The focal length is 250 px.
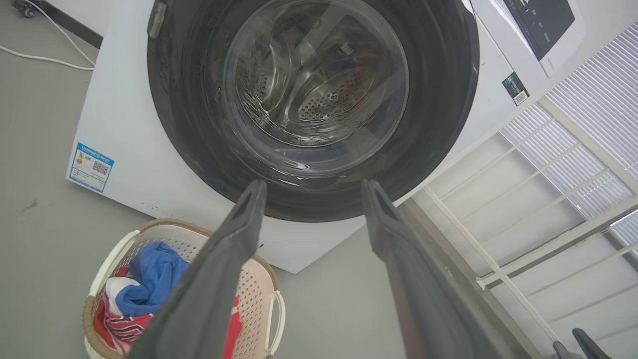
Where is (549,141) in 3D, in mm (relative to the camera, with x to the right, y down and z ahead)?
(1513, -202, 1521)

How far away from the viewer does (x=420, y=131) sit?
0.418 m

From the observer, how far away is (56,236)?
1.460 feet

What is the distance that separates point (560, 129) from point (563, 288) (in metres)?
1.062

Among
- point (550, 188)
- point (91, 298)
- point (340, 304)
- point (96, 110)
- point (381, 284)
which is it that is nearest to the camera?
point (91, 298)

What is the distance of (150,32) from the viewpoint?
0.315 metres

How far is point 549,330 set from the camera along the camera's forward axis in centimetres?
159.5

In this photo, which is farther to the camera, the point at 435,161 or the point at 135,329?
the point at 435,161

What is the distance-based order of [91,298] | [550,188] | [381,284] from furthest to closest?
1. [550,188]
2. [381,284]
3. [91,298]

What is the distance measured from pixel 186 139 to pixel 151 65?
0.122 meters

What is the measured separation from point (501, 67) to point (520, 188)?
5.626 ft

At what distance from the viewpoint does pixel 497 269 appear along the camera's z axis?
1788 millimetres

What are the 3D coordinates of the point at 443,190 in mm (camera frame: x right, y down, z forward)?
(1022, 140, 1949)

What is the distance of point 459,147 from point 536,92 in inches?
6.31

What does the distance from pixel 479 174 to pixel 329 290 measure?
1.572 meters

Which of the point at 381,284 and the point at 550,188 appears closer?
the point at 381,284

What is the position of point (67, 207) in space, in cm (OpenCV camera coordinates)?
(-52.1, 7.3, 48.8)

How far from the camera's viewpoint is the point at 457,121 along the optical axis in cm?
39.2

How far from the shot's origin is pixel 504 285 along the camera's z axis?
1.763m

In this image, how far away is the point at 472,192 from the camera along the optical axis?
1.843m

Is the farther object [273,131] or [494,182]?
[494,182]

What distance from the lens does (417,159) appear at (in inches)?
17.38

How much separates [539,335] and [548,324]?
109mm
